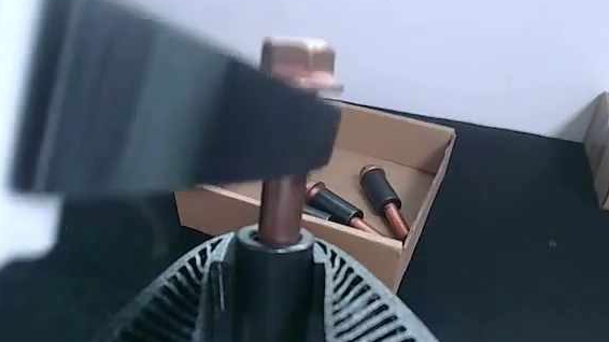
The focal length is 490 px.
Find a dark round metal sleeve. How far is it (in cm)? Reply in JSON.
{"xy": [273, 276], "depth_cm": 11.7}
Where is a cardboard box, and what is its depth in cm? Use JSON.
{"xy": [410, 147], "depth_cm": 39.2}
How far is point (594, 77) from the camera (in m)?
0.429
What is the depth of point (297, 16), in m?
0.494
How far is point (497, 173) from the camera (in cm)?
41.3
